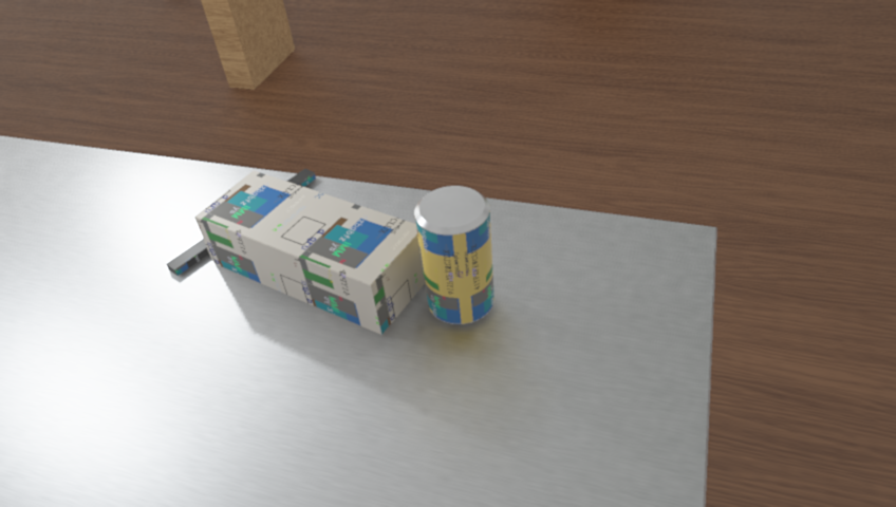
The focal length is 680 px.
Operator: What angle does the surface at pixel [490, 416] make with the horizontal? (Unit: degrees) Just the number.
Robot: 0
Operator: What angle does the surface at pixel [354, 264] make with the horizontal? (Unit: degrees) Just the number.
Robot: 0
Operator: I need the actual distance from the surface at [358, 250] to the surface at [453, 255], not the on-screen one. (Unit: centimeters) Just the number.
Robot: 10
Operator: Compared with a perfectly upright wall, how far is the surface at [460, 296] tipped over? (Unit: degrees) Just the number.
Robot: 0
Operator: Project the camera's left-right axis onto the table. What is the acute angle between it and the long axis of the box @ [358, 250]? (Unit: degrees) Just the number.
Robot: 31
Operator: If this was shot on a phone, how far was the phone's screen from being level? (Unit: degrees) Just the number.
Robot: 48
